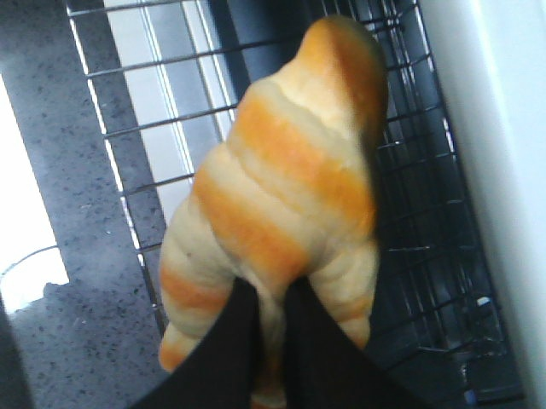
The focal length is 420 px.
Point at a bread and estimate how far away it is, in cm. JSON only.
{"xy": [277, 210], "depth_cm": 10.6}
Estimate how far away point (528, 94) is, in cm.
7.5
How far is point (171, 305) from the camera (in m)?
0.12
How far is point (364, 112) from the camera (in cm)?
10.8
